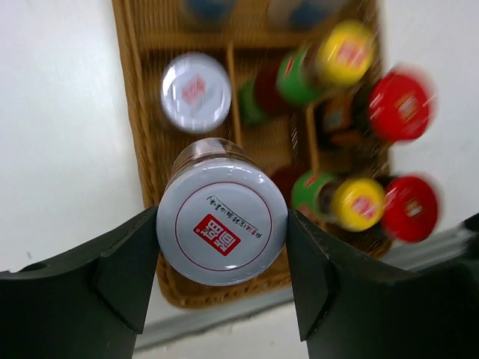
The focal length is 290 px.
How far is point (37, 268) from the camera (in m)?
0.07
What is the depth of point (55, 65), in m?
0.31
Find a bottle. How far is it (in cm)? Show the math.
Pixel: (283, 87)
Edge pixels: (292, 51), (319, 98)
Span in pixels = √((319 − 292)² + (98 − 51)²) = 54 px
True span ≈ 4.3 cm
Distance from the camera = focal length × true span ÷ span in pixels = 290 × 4.3 ÷ 54 = 23.1 cm
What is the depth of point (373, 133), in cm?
27.0
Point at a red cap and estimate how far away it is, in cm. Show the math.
Pixel: (412, 209)
Edge pixels: (406, 241), (415, 176)
Span in pixels = √((415 − 406)² + (241 − 176)²) = 66 px
True span ≈ 6.1 cm
Distance from the camera = focal length × true span ÷ span in pixels = 290 × 6.1 ÷ 66 = 26.8 cm
